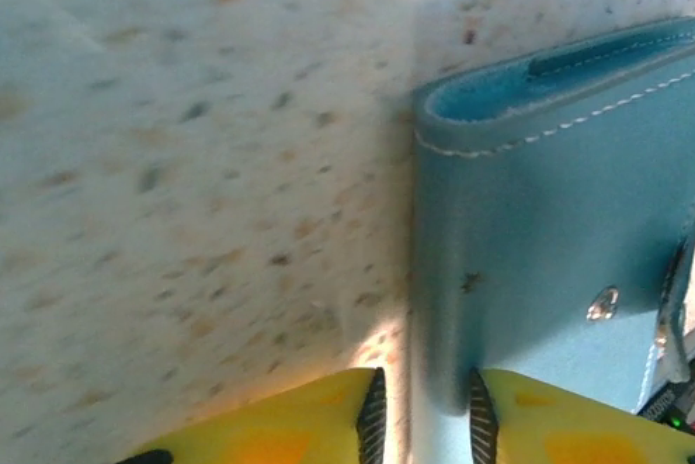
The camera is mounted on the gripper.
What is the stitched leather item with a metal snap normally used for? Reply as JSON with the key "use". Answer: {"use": "holding cards and money"}
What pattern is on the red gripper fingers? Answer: The fingers are yellow, with orange patches.
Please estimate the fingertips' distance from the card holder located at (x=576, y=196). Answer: 4.2 cm
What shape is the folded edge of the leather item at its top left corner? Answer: Rounded, like a U-shaped curve.
